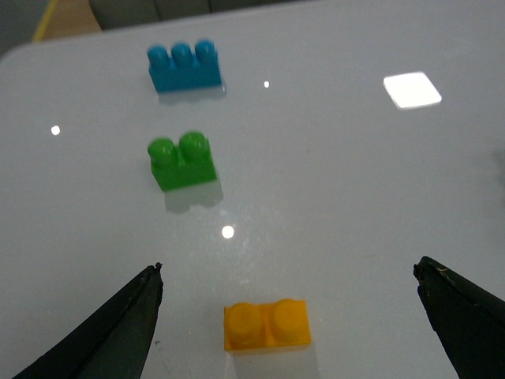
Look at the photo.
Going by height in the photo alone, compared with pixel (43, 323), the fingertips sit higher.
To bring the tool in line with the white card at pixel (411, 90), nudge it right.
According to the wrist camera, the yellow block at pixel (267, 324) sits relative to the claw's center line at 121 millimeters down.
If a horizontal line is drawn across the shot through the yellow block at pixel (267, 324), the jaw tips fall above it.
